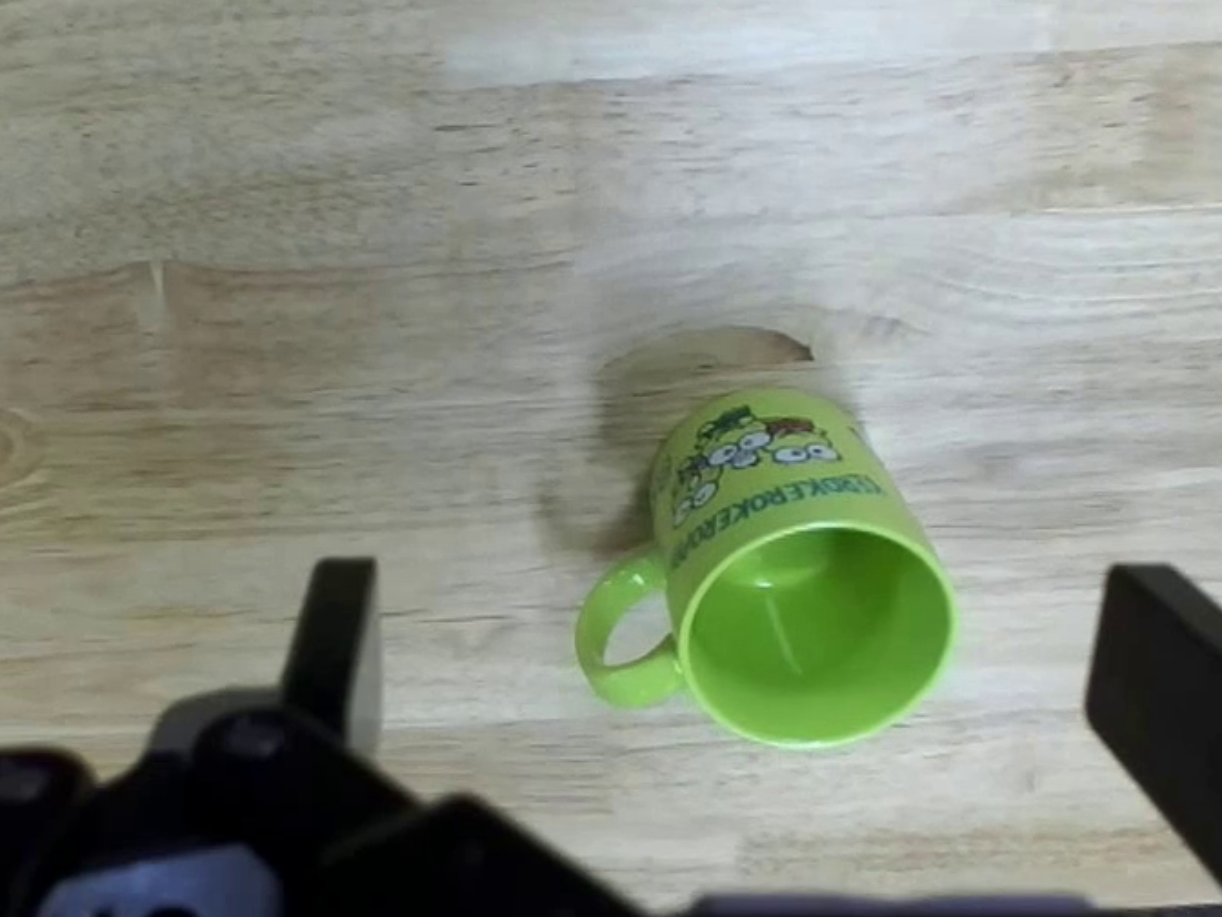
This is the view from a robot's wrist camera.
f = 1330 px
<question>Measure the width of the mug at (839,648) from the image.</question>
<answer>Just about 94 mm.</answer>
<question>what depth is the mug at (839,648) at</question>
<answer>460 mm or so.</answer>
